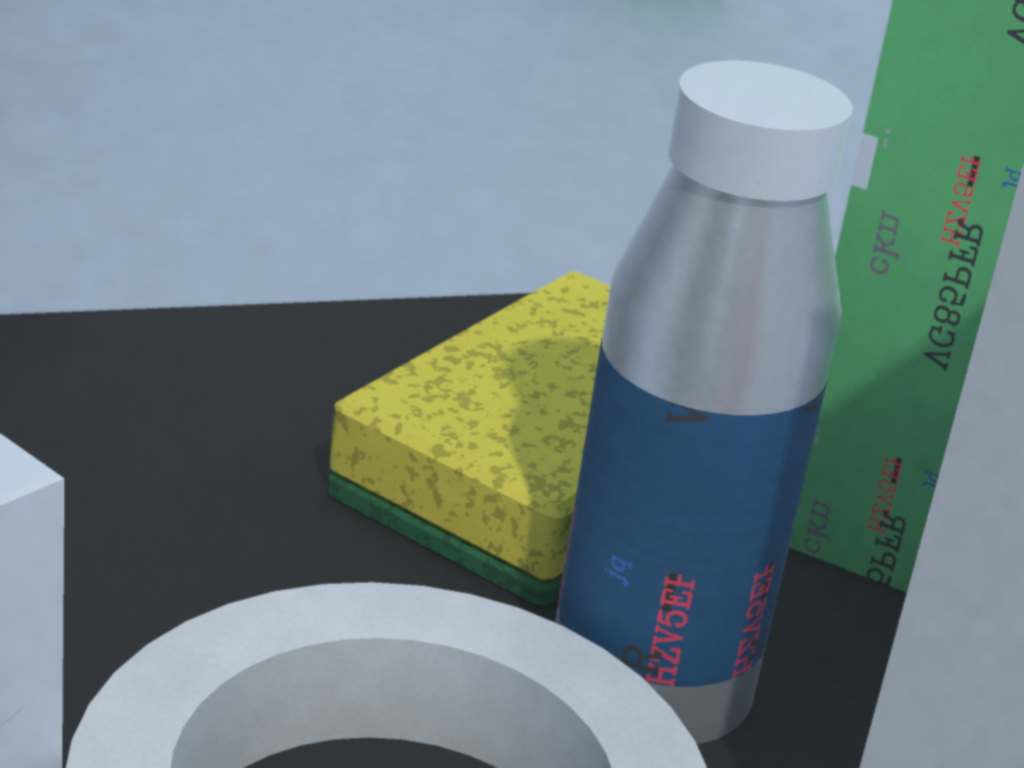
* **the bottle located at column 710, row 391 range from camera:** 0.352 m
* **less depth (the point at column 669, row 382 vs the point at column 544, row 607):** The point at column 669, row 382
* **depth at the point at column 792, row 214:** 0.344 m
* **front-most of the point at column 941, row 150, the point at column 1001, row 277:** The point at column 1001, row 277
